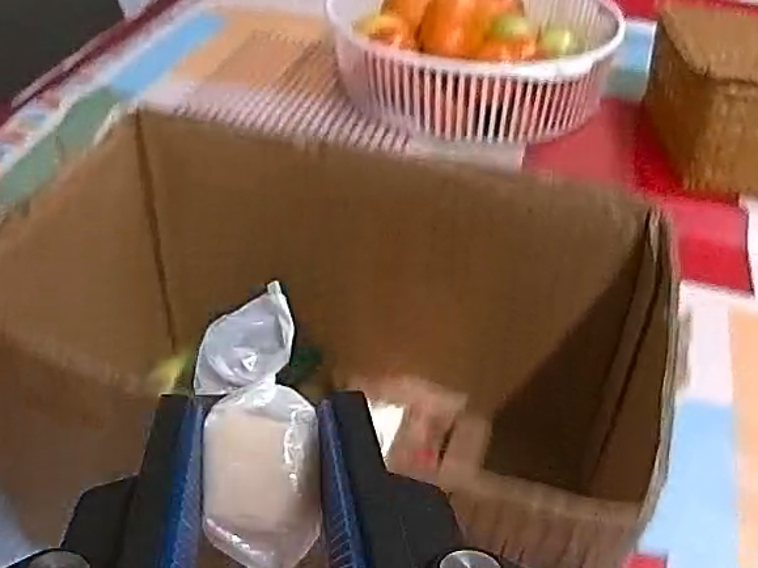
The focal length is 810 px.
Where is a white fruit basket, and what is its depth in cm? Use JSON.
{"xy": [411, 93], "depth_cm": 59.9}
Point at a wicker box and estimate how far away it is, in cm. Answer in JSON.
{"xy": [753, 105], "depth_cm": 48.9}
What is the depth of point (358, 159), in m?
0.32
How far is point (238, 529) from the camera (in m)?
0.11
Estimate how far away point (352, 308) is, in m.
0.36
